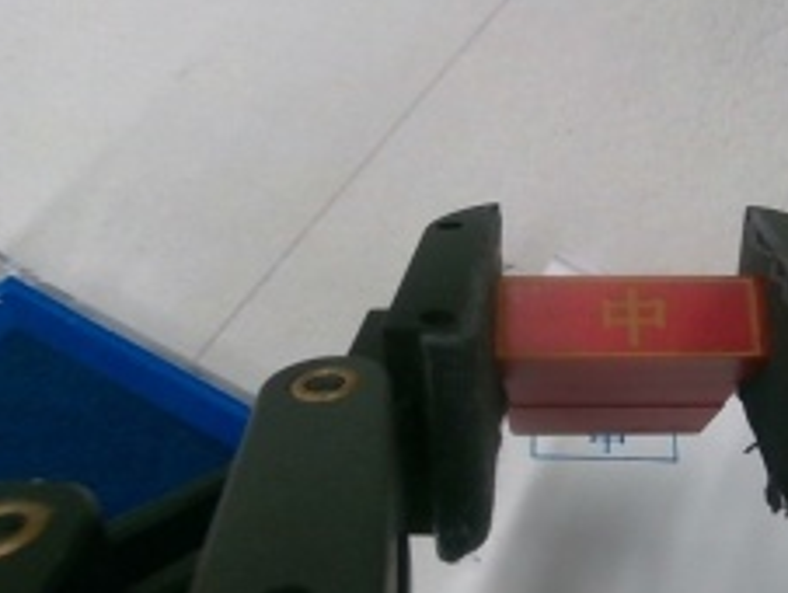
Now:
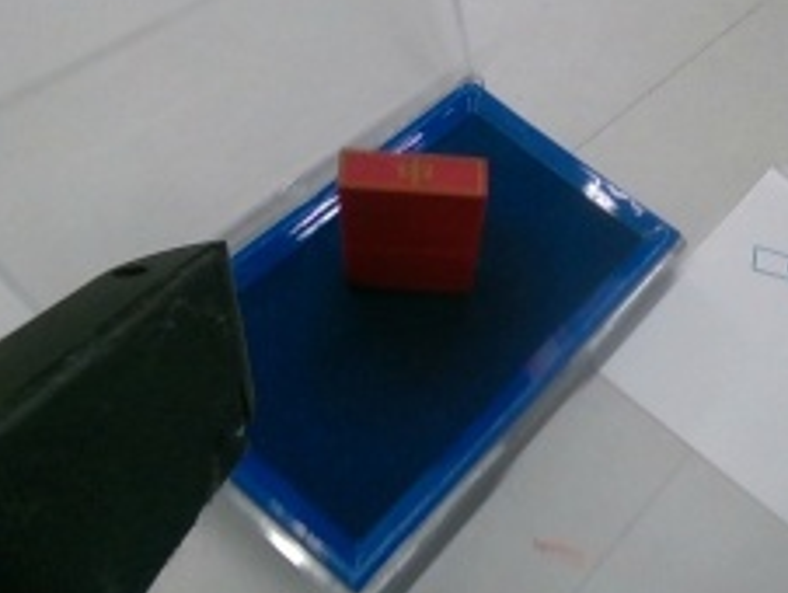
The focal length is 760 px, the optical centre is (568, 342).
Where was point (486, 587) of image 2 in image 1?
out of view
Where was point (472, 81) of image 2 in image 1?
[8, 283]
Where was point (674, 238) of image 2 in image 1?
hidden
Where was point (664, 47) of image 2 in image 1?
[374, 92]
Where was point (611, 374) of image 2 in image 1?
out of view
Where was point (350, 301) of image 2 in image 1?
out of view
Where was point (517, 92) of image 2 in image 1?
[137, 237]
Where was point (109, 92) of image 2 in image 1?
out of view
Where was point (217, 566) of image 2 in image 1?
out of view
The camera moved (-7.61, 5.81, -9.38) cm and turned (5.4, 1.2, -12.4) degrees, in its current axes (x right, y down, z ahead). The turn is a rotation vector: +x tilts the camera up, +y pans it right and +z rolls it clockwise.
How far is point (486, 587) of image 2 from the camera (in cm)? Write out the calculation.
Same point in image 1: out of view, so can't triangulate
Estimated depth ≈ 18.3 cm
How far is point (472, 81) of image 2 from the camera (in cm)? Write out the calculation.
Same point in image 1: (8, 283)
Lens distortion: small
Without the rotation = (8, 283) rotated by (-5.4, -1.2, 12.4) degrees = (7, 233)
Parallax in x = 7 − 472 = -465 px
Pixels from centre = 7 − 568 = -561 px
Depth = (focal length × move right − pixels from centre × move ahead) / parallax = (760 × (-7.61) − (-561) × (-9.38)) / (-465) = (-5783.6 − 5262.18) / (-465) = -11045.78 / (-465) = 23.8 cm
